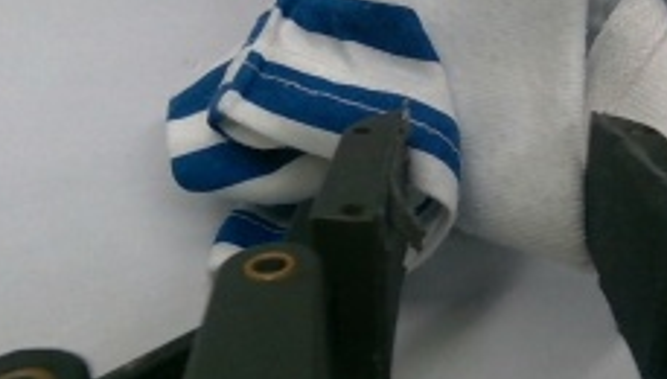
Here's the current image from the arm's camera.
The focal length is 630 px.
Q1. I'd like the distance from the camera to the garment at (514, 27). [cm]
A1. 11.3 cm

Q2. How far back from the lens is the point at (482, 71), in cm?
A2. 11.4 cm

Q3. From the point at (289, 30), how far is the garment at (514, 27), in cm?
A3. 4.1 cm

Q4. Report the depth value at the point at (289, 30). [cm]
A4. 11.3 cm

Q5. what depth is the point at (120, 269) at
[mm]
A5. 135 mm

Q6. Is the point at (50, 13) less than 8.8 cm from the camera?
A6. no

